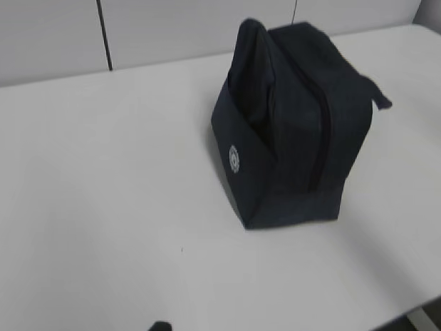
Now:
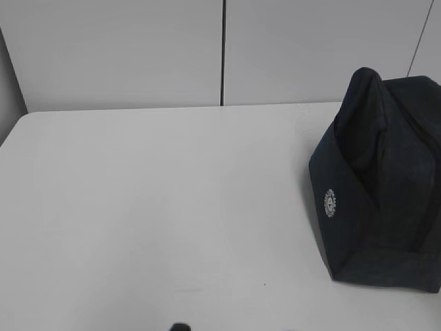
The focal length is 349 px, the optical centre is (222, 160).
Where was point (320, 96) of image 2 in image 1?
[213, 45]
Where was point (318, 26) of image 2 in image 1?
out of view
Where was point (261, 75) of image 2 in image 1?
[147, 30]
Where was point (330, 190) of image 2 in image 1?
[232, 147]
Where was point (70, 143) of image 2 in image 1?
out of view
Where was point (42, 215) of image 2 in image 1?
out of view
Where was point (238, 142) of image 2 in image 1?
[136, 109]
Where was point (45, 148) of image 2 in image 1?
out of view
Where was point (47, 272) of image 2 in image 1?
out of view
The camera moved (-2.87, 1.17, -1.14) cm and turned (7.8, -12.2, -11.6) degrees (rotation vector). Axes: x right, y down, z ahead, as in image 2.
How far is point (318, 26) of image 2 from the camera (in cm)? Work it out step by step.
In image 1: out of view, so can't triangulate
Depth by eye ~ 56.3 cm
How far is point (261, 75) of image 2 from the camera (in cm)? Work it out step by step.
In image 1: (147, 30)
Lens distortion: small
Corrected for the turn = (147, 30) rotated by (-7.8, 12.2, 11.6) degrees = (245, 79)
Disparity in x = 245 - 261 = -16 px
Pixels from centre = 245 - 222 = 23 px
Depth = (focal length * move right - pixels from centre * move ahead) / disparity = (349 * (-2.87) - 23 * (-1.14)) / (-16) = (-1001.63 - (-26.22)) / (-16) = -975.41 / (-16) = 61.0 cm
